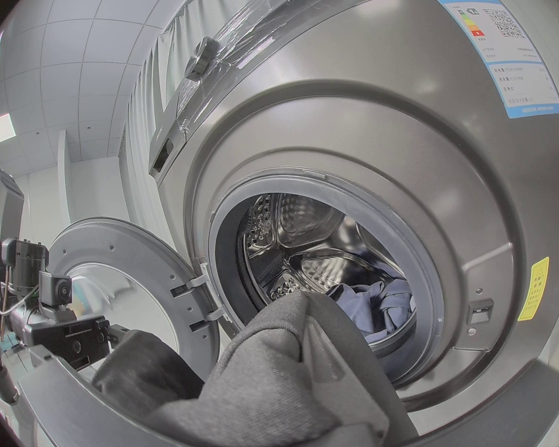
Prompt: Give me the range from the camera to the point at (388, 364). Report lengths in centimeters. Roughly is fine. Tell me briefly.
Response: 15 centimetres or so.

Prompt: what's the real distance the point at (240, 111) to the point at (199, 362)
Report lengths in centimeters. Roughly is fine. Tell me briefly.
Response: 43 centimetres

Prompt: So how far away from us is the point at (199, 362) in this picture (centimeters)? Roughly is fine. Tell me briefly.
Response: Depth: 28 centimetres.

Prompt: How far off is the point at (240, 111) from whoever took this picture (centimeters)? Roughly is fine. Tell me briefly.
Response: The depth is 15 centimetres.

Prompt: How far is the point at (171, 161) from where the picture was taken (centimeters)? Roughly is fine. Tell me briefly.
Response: Roughly 27 centimetres from the viewpoint.

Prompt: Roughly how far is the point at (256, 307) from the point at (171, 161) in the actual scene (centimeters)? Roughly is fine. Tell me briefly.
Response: That's roughly 31 centimetres.

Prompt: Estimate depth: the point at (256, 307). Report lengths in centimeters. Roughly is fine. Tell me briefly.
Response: Estimated at 33 centimetres.

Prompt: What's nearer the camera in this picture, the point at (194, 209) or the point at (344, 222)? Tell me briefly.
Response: Closer: the point at (194, 209)

